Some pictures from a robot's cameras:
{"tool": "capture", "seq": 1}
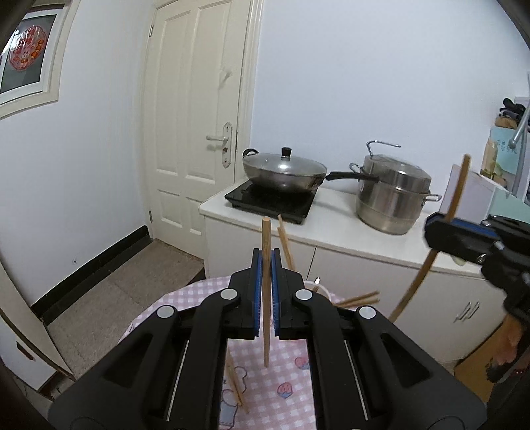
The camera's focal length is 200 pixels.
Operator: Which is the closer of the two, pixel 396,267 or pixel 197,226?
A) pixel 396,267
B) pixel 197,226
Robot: A)
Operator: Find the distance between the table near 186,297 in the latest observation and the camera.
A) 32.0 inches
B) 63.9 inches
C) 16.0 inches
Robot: C)
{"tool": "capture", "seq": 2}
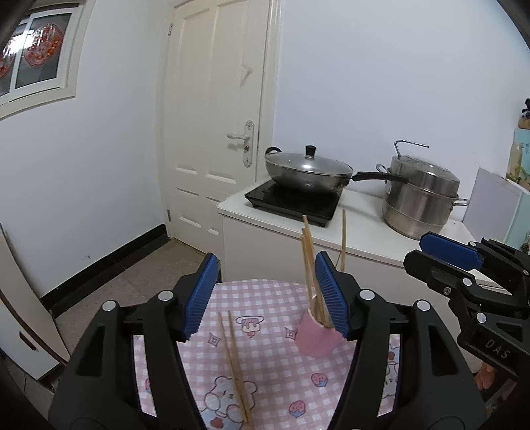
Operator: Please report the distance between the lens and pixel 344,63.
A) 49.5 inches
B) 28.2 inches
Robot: B)
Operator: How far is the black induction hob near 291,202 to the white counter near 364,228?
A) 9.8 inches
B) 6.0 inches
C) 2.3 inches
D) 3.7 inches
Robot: A)
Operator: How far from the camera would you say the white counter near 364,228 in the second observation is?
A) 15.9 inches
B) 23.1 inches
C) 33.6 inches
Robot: B)
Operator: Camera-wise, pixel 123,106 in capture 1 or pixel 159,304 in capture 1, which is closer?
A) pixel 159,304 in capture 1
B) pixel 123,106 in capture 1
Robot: A)
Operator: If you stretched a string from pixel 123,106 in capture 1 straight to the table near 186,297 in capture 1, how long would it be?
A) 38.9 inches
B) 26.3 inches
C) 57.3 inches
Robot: C)
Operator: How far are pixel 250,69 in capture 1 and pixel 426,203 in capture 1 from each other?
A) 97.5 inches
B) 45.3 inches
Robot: B)
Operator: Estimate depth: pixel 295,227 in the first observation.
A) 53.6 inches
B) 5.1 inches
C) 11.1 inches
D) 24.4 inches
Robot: D)
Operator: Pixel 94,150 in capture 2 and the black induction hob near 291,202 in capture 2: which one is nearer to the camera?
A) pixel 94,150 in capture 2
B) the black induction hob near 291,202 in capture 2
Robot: B)
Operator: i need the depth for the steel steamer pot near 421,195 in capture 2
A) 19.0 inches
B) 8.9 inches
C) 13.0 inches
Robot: A)
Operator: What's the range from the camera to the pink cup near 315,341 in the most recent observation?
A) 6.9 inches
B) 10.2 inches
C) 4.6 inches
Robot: B)
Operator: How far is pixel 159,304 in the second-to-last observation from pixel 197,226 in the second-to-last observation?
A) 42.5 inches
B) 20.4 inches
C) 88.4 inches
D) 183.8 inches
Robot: A)
